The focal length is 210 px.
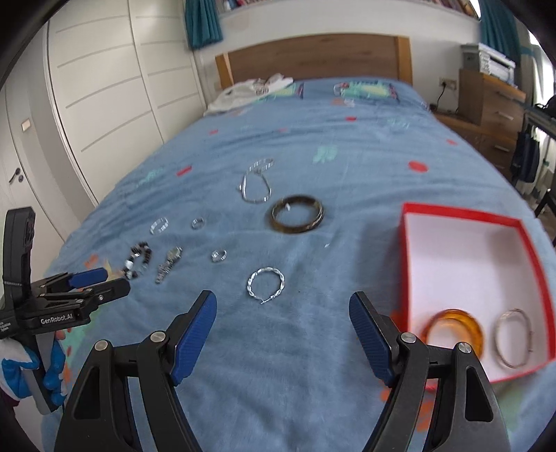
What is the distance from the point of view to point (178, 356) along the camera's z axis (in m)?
0.063

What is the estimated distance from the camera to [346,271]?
0.215m

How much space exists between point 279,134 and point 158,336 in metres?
0.605

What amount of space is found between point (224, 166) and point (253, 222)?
23.6cm

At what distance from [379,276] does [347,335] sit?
72 millimetres

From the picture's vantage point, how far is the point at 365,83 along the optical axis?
97.5cm

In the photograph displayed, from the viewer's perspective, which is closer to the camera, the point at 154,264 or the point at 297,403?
the point at 297,403

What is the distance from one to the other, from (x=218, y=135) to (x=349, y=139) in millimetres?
491

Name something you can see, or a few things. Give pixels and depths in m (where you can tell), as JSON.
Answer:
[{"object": "amber bangle", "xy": [454, 332]}, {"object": "twisted silver hoop", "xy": [266, 283]}, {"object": "red box", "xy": [408, 268], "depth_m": 0.173}, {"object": "thin silver bangle", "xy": [514, 342]}]

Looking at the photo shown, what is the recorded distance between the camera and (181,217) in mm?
348

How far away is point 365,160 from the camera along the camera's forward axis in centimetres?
39.7

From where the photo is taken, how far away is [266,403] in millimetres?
137

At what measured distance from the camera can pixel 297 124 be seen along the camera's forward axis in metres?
0.638

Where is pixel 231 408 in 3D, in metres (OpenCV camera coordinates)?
(-0.044, 0.146, 0.137)

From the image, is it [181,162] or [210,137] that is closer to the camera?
[181,162]

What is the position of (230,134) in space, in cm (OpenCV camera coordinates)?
(-18.6, -36.1, 67.9)

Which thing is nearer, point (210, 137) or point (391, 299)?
point (391, 299)

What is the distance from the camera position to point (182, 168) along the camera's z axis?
0.522 metres
